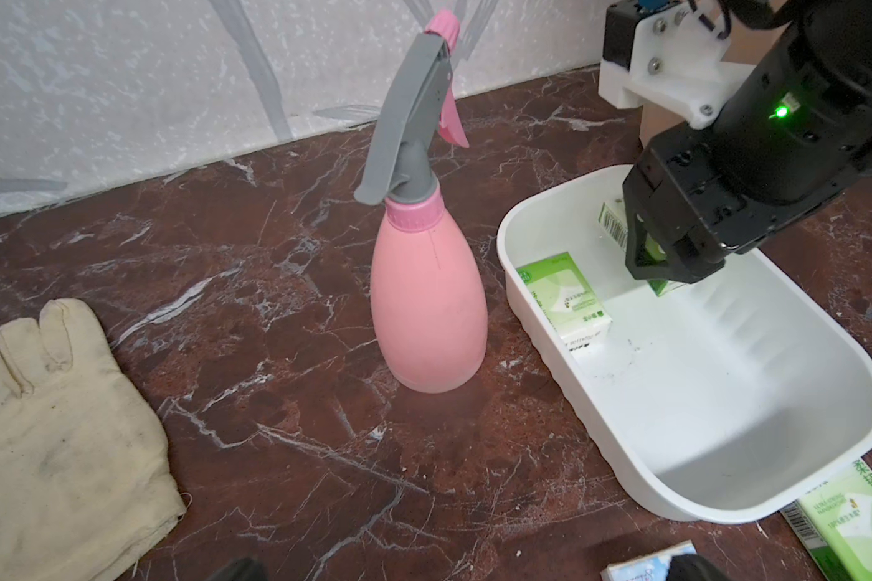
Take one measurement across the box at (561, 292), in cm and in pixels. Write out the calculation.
Real size ≈ 7.5 cm
Edge pixels: (541, 260), (595, 343)
Apparent size = sqrt((595 - 541)^2 + (343 - 260)^2) = 99 px
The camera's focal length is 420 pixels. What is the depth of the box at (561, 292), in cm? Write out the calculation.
Depth = focal length * real size / apparent size = 420 * 7.5 / 99 = 31.8 cm
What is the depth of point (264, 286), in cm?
38.3
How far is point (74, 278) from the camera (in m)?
0.397
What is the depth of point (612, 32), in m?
0.241
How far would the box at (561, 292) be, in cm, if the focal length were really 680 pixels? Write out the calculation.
Depth = focal length * real size / apparent size = 680 * 7.5 / 99 = 51.5 cm
